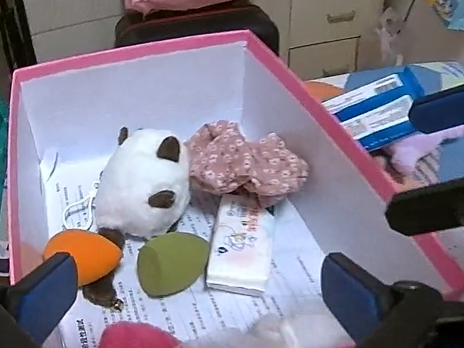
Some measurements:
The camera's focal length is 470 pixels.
Suppose the pink box at (x=70, y=108) gets bumped leftward in the photo. Does that move it toward the centre?
no
If the picture were gradually cropped from its left side, which of the orange egg-shaped sponge at (x=94, y=254) or the green sponge at (x=174, y=260) would survive longer?
the green sponge
If the robot pushed the orange egg-shaped sponge at (x=94, y=254) sideways toward the green sponge at (x=174, y=260), would it push to the left or right, as seen by the camera?
right
If this photo were printed mirror-reversed across a two-page spread, which page would the pink box at (x=70, y=108) be on, left or right?
right
